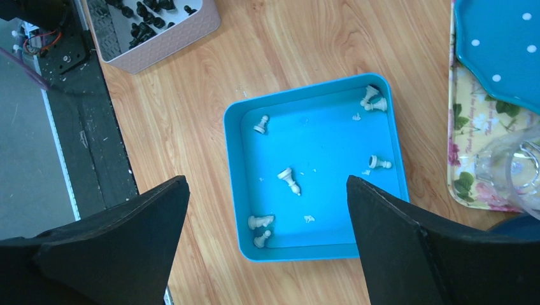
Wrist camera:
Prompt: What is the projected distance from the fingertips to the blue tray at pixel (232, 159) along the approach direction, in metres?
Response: approximately 0.120 m

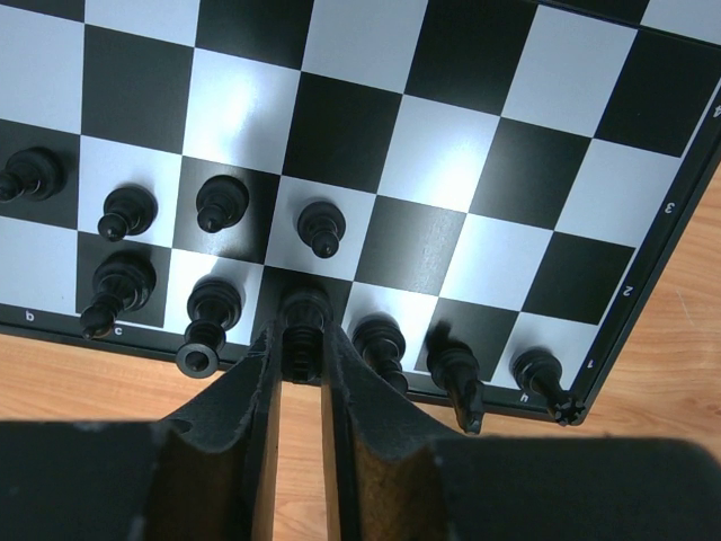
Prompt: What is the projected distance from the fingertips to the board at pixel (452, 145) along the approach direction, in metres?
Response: approximately 0.048 m

